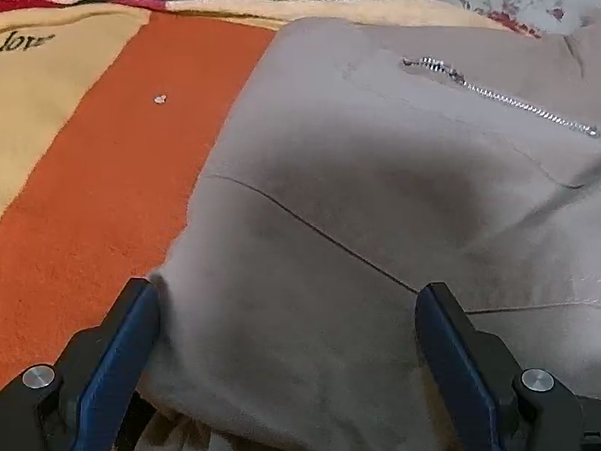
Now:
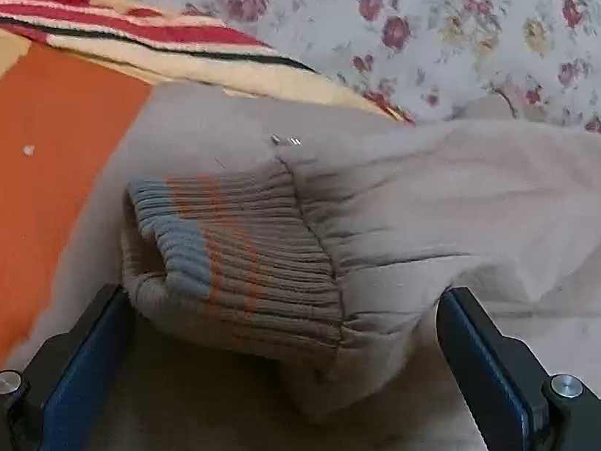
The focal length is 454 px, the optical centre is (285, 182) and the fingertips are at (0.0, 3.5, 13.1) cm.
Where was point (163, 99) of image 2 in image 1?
[288, 38]
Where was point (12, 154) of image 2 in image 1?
[143, 105]
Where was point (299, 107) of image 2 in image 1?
[428, 30]
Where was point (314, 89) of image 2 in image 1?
[439, 14]
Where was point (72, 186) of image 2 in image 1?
[204, 125]
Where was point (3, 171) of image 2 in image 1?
[134, 120]
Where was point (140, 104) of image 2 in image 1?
[265, 48]
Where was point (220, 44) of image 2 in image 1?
out of view
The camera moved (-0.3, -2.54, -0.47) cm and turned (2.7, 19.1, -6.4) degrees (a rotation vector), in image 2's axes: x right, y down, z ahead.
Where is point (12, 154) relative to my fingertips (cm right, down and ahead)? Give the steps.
Match in image 1: (143, 105)
Lens distortion: significant, but it mostly cancels in the depth
Without the rotation = (143, 105) rotated by (-2.7, -19.1, 6.4) degrees = (-37, 88)
Parallax in y = 88 − 154 = -66 px
Pixels from centre = 88 − 182 = -94 px
Depth = (focal length × move down − pixels from centre × move ahead) / parallax = (454 × (-2.54) − (-94) × (-0.47)) / (-66) = (-1153.16 − 44.18) / (-66) = -1197.34 / (-66) = 18.1 cm
Right of the camera ≈ -12.6 cm
Down from the camera ≈ -1.3 cm
From the fingertips = (right, down, depth) − fingertips = (-12.6, -1.3, 18.1) − (0.0, 3.5, 13.1) = (-12.6, -4.8, 5.0) cm
Is that point where the fingertips would close? no
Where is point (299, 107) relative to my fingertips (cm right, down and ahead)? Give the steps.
Match in image 1: (428, 30)
Lens distortion: too large to triangulate
Depth by eye ≈ 25.8 cm
Right of the camera = (x − centre x) × depth / focal length = (299 − 285) × 25.8 / 454 = 0.8 cm
Down from the camera = (y − centre y) × depth / focal length = (107 − 182) × 25.8 / 454 = -4.3 cm
From the fingertips = (right, down, depth) − fingertips = (0.8, -4.3, 25.8) − (0.0, 3.5, 13.1) = (0.8, -7.8, 12.7) cm
Is that point where the fingertips would close? no
